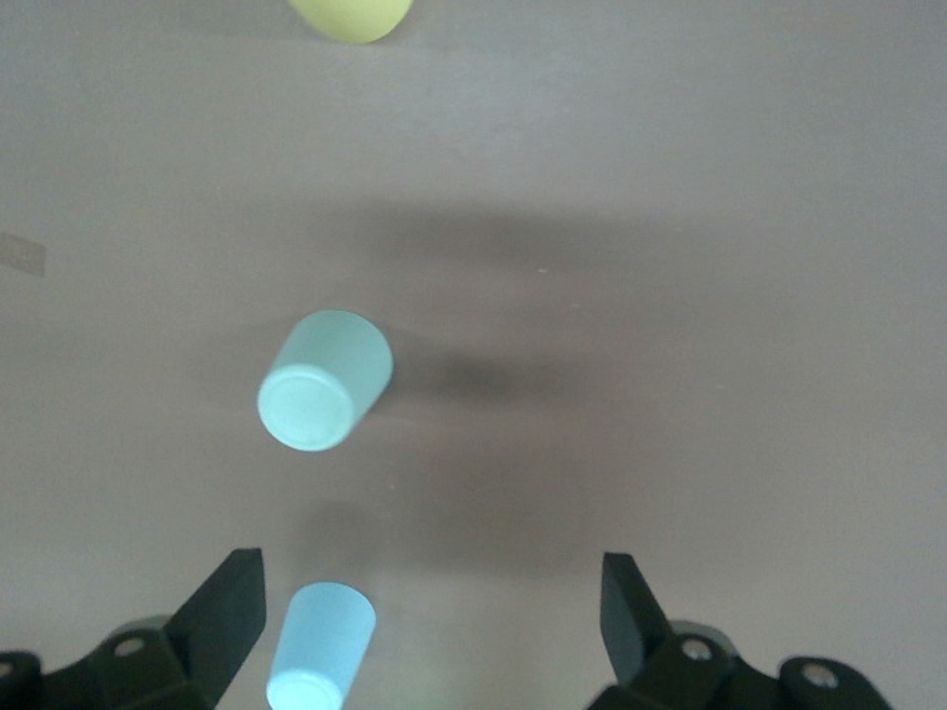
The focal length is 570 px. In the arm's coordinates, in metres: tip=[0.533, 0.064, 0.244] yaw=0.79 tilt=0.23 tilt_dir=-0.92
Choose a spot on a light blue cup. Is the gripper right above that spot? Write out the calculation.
Light blue cup: pixel (333, 366)
Spot straight below the gripper: (468, 324)
Error right in the image ≈ -0.076 m
Error up in the image ≈ -0.005 m
Image right, in the arm's axes = (cos(yaw), sin(yaw)) = (cos(0.79), sin(0.79)) = (0.704, 0.710)
Image up, in the arm's axes = (-sin(yaw), cos(yaw)) = (-0.710, 0.704)
Move = error right × image right + error up × image up = -0.076 × (0.704, 0.710) + (-0.005) × (-0.710, 0.704) = (-0.050, -0.057) m
Goal = tip + move = (0.533, 0.064) + (-0.050, -0.057) = (0.483, 0.007) m
Length of the move = √((-0.050)² + (-0.057)²) = 0.076 m
Lined up (within 0.02 m)? 0.076 ≥ 0.02, so no
